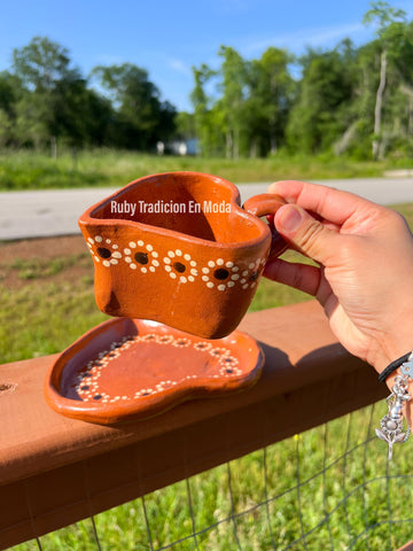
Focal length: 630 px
the clay mug handle at pixel (267, 210) est. width ... 2.2 cm
the clay saucer at pixel (146, 371) major axis length ... 13.9 cm
true width of the terracotta clay cup at pixel (180, 250) ... 10.7 cm
estimated 3D distance, the clay mug handle at pixel (267, 210) to the terracotta clay cup at pixel (180, 250) ... 8.0 cm
